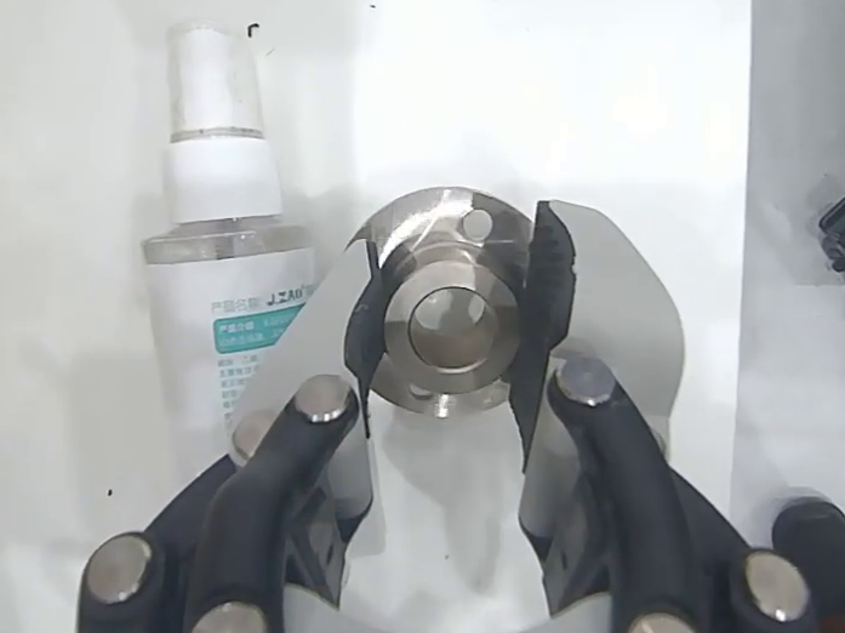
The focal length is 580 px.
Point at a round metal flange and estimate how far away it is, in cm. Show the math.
Pixel: (447, 249)
Opposite edges: (425, 414), (449, 187)
Size in the image = sqrt((449 - 425)^2 + (414 - 187)^2) = 228 px
Physical size: about 5.2 cm
Depth = focal length * physical size / size in the image = 580 * 5.2 / 228 = 13.2 cm
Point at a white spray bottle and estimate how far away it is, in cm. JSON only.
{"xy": [232, 275], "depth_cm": 13.0}
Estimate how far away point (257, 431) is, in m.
0.085
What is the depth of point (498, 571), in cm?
16.2
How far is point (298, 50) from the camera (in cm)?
15.3
